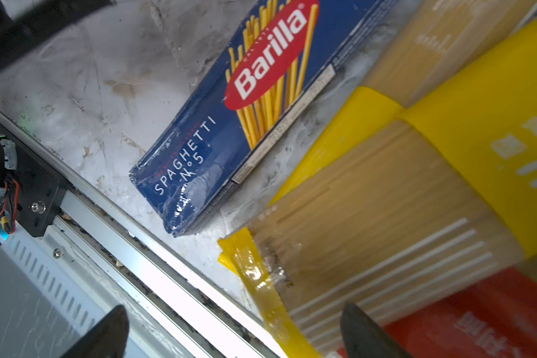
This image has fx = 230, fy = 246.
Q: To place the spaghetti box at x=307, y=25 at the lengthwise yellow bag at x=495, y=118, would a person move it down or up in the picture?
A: Down.
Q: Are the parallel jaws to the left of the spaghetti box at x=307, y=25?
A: Yep.
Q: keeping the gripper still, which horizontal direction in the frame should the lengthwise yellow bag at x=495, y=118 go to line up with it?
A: Left.
